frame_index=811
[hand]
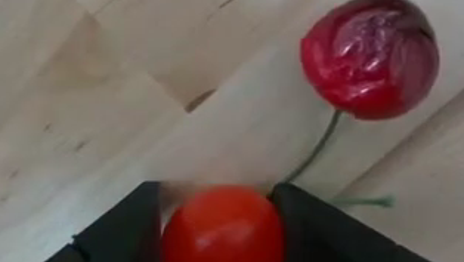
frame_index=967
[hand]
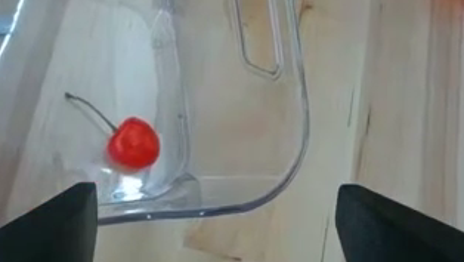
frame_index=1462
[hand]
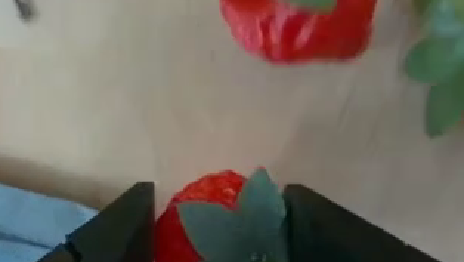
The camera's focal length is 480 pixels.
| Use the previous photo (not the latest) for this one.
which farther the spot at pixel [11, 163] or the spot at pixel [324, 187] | The spot at pixel [324, 187] |
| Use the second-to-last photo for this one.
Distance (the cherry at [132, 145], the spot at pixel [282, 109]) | 0.094 m |
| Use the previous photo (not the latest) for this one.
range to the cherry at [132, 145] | 0.228 m |
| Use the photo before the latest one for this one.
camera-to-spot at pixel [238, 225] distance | 0.255 m |
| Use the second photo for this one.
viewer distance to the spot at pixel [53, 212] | 0.085 m |
